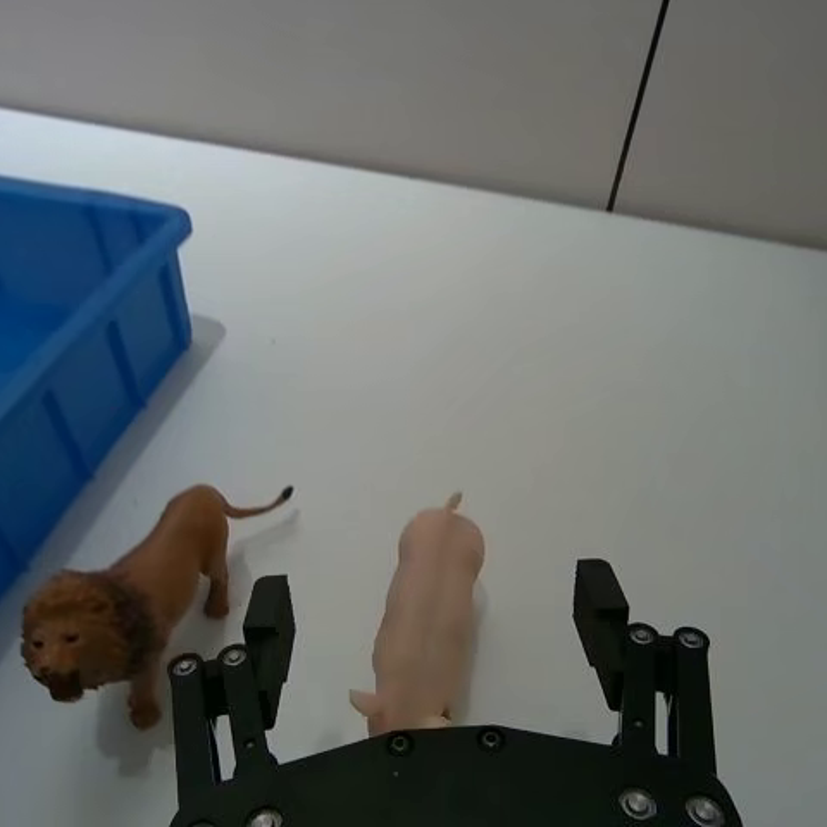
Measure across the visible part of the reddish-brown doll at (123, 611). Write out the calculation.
Actual span: about 7.9 cm
Opposite edges: (67, 701), (205, 484)
Span in the image = sqrt((205 - 67)^2 + (701 - 484)^2) = 257 px
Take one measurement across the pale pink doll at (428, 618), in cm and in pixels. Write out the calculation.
Actual span: about 3.0 cm
Opposite edges: (387, 605), (474, 633)
Span in the image = sqrt((474 - 387)^2 + (633 - 605)^2) = 91 px
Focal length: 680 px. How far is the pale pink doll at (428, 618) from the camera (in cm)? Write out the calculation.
Distance from the camera = focal length * actual span / span in the image = 680 * 3.0 / 91 = 22.4 cm
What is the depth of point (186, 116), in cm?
54.1
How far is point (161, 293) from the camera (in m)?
0.319
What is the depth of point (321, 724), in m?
0.225
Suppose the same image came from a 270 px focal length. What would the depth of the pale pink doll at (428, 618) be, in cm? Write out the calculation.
Distance from the camera = focal length * actual span / span in the image = 270 * 3.0 / 91 = 8.9 cm
